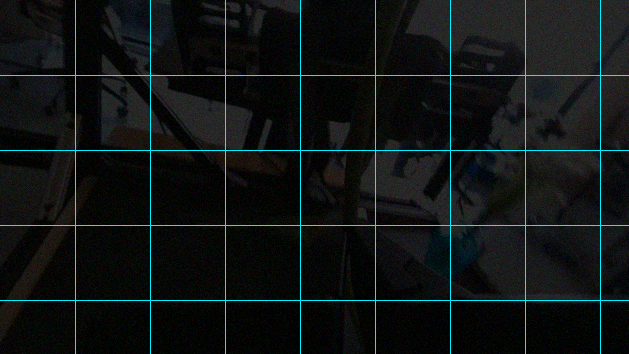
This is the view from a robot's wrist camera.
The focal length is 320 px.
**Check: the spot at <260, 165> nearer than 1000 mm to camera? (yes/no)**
Yes

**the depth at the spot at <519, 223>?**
3261 mm

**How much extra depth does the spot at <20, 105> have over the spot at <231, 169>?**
1348 mm

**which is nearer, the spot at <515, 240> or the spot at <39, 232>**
The spot at <39, 232>

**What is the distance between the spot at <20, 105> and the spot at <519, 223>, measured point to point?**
4246 mm

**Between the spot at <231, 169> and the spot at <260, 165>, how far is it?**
83 mm

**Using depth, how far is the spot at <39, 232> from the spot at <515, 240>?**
3337 mm

